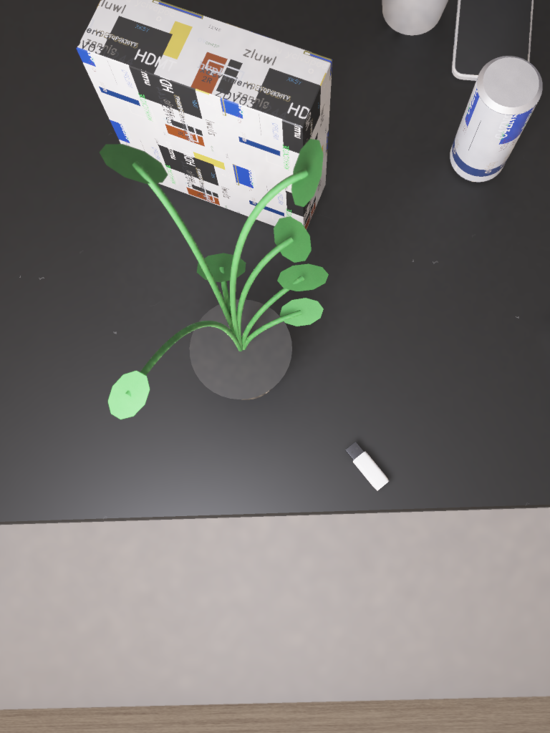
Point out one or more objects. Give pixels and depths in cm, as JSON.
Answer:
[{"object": "can", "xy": [495, 117], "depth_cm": 65.8}, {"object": "plug", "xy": [367, 466], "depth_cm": 71.3}]

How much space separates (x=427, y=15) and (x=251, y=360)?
39.0 cm

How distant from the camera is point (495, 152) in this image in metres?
0.713

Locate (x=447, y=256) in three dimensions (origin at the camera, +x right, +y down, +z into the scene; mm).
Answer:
(164, -104, 762)

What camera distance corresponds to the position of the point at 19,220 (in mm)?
786

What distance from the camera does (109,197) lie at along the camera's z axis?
78.7 centimetres

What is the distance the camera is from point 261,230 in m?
0.774

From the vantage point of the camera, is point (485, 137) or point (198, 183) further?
point (198, 183)

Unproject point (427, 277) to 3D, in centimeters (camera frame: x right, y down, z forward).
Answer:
(14.4, -8.4, 75.8)

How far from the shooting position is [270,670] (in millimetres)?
1510

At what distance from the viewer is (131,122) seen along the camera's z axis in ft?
2.207

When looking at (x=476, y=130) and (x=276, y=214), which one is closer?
(x=476, y=130)

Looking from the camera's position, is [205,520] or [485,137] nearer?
[485,137]

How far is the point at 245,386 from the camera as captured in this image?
0.664 meters

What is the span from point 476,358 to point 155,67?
1.242ft

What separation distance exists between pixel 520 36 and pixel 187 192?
14.41 inches

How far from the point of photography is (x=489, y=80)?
0.651m

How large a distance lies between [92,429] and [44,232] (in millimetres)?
202
